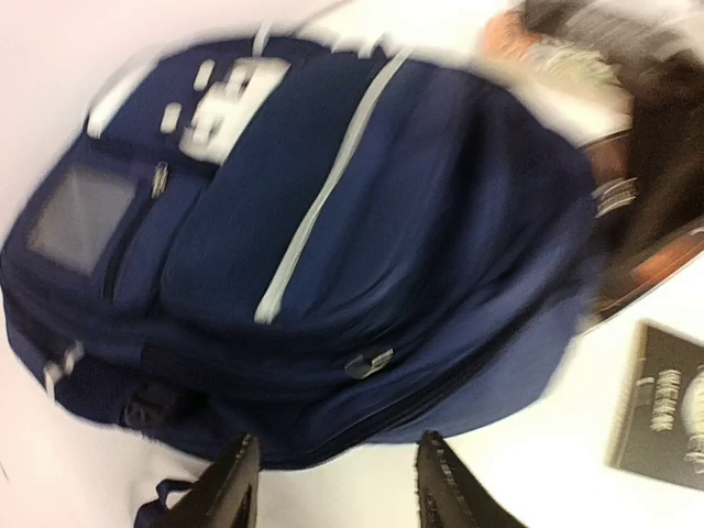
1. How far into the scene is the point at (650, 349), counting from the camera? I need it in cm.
19.7 cm.
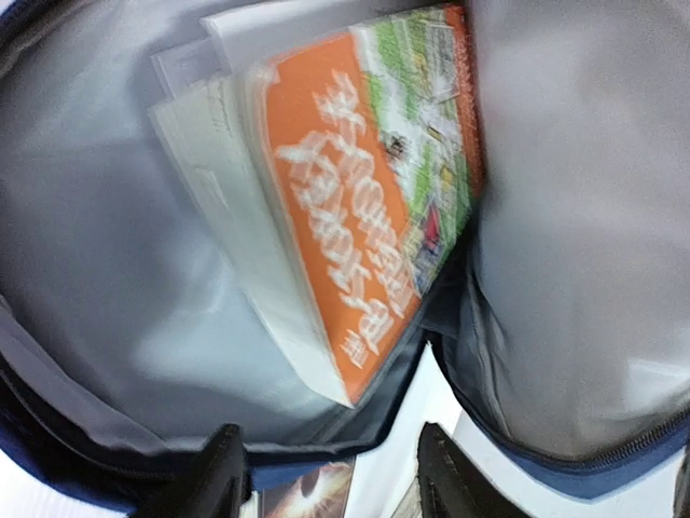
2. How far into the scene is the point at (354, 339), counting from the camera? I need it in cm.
13.4 cm.
